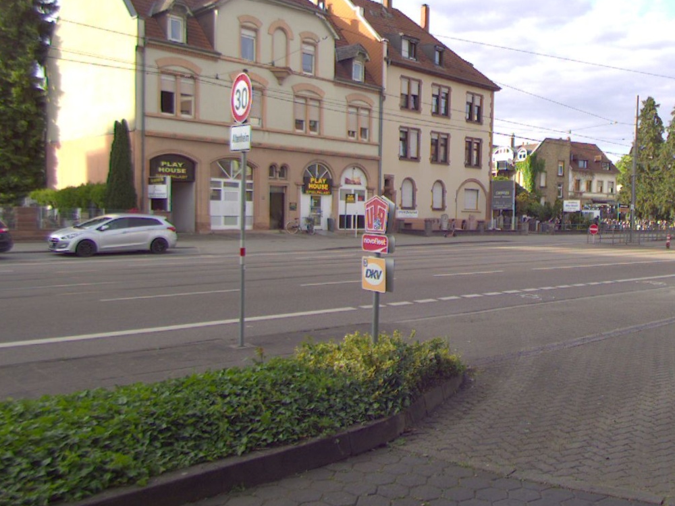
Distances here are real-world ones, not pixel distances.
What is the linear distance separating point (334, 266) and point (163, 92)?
25.5 m

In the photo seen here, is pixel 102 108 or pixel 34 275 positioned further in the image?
pixel 102 108

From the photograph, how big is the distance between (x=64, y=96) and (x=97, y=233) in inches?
722

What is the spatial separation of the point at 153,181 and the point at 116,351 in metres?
26.9

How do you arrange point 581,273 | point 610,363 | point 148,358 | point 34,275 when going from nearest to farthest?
point 610,363 < point 148,358 < point 34,275 < point 581,273

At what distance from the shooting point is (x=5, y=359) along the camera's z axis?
861 centimetres

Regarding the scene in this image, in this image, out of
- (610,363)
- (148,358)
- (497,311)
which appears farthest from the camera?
(497,311)

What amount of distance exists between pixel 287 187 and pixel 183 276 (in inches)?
959

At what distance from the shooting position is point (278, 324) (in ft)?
35.3

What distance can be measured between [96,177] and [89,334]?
28.8 m

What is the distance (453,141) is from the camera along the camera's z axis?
49662 mm

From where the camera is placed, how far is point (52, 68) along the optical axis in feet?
140

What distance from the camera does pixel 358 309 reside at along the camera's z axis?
12017 mm

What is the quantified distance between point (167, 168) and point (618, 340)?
30767 mm

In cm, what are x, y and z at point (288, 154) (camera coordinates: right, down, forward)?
(-273, -558, 4040)

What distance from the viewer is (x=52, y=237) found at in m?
25.8

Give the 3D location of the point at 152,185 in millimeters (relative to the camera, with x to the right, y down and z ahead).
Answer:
(-8645, -3129, 34265)

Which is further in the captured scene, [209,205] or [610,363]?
[209,205]

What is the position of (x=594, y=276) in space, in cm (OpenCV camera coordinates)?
(724, 64, 1790)

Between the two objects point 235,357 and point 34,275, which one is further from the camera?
point 34,275

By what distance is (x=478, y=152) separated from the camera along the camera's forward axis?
51.5 m

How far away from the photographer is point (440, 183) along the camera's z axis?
49099 millimetres

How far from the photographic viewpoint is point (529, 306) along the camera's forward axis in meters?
12.4
